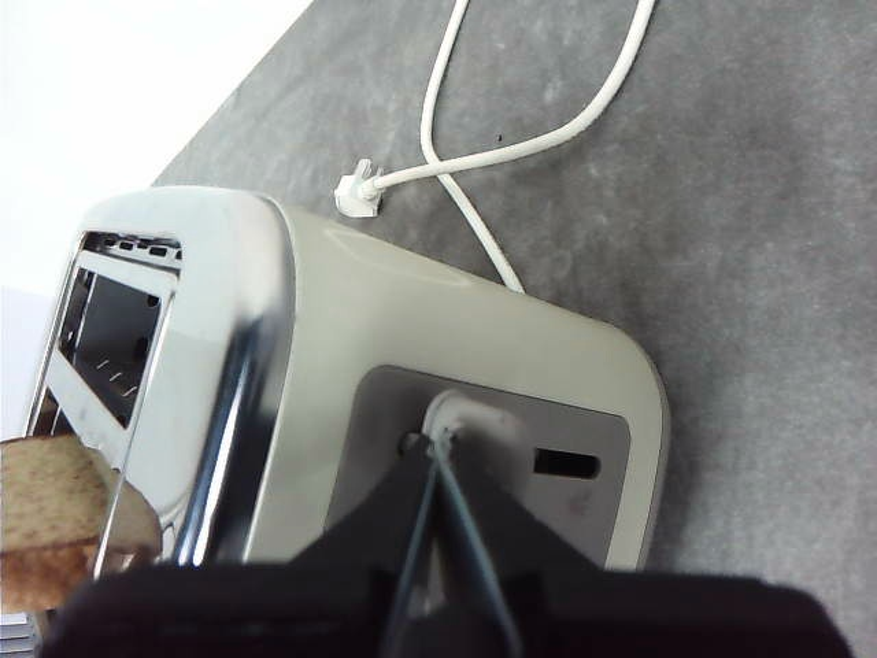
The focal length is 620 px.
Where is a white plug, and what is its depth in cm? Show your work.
Position in the image: (358, 198)
Opposite edges: (358, 162), (358, 217)
Apparent span = 217 - 162 = 55 px
True span ≈ 4.2 cm
Depth = focal length × true span / apparent span = 620 × 4.2 / 55 = 47.3 cm
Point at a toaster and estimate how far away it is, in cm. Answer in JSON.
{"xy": [248, 350], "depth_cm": 12.6}
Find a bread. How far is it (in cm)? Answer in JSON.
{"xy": [59, 483], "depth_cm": 19.7}
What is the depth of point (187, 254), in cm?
15.7
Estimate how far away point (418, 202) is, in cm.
41.4
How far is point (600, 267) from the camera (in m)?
0.283
